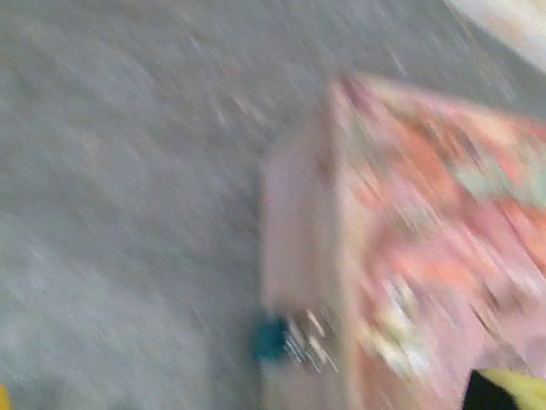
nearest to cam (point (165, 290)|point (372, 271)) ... point (372, 271)
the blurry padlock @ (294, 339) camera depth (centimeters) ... 23.1
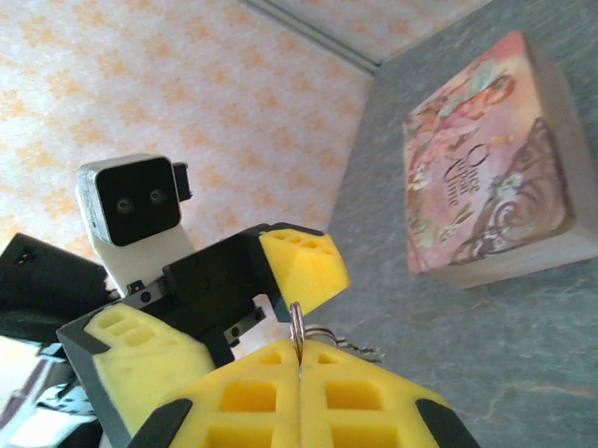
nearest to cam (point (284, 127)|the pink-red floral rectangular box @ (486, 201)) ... pink-red floral rectangular box @ (486, 201)
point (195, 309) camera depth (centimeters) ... 20.6
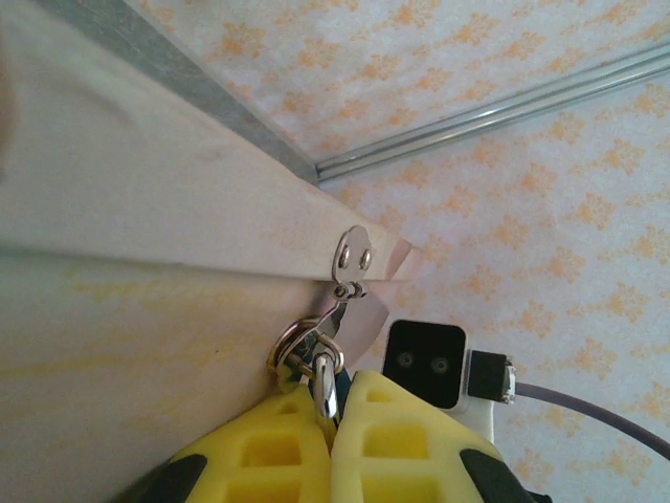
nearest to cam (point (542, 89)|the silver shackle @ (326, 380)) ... silver shackle @ (326, 380)
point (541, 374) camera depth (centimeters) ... 62.1
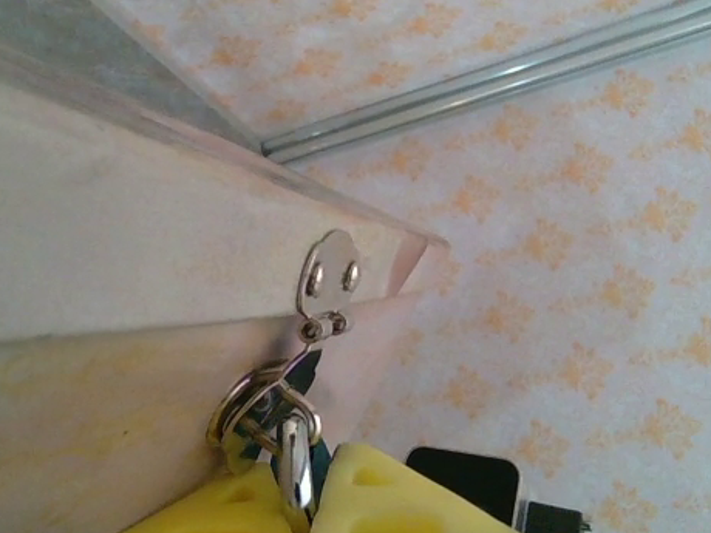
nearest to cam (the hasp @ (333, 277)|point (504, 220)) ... hasp @ (333, 277)
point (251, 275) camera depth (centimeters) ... 7.4
